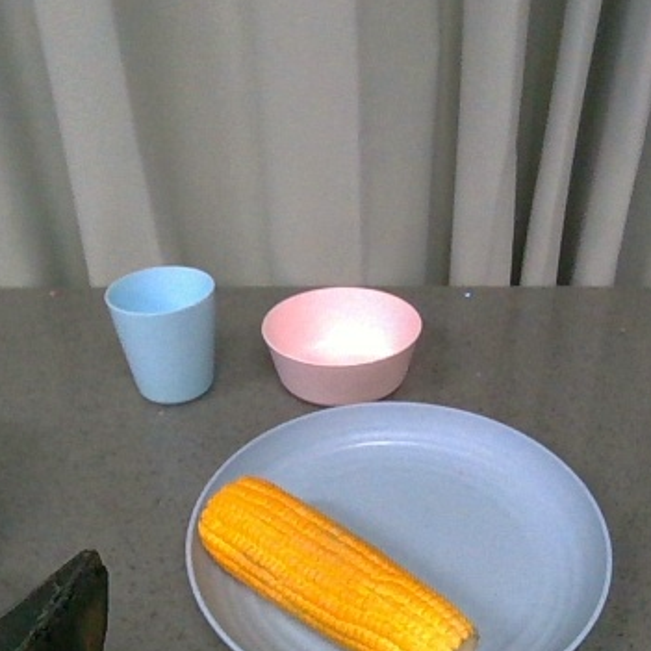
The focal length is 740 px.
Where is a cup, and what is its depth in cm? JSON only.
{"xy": [165, 327], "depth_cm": 51.3}
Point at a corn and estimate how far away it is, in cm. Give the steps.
Pixel: (271, 540)
Endpoints: (310, 624), (363, 541)
Span in the image = √((363 − 310)² + (624 − 541)²) = 98 px
Physical span ≈ 4.8 cm
Depth = focal length × physical span ÷ span in the image = 740 × 4.8 ÷ 98 = 36.2 cm
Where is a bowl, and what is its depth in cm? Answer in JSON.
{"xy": [342, 342], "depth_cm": 61.4}
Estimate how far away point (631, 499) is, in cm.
46.8
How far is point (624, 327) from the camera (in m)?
0.664
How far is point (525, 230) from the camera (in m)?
0.710
